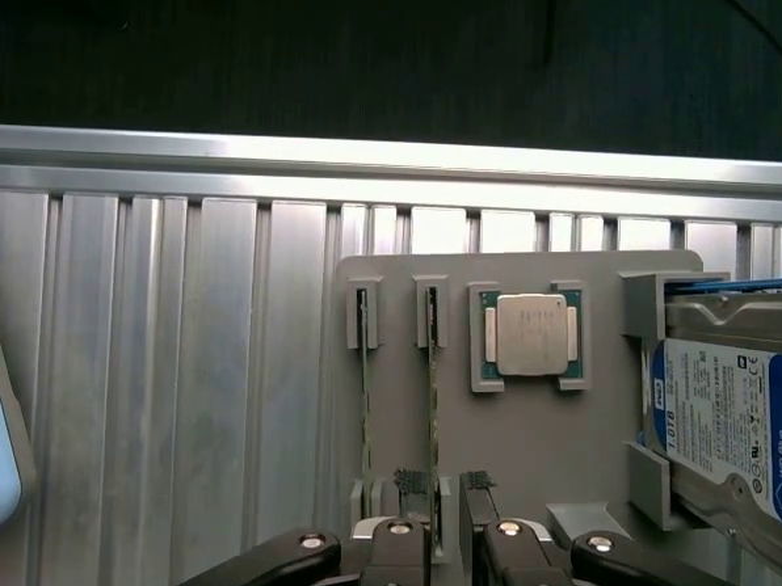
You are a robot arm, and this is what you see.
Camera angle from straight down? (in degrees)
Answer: approximately 2°
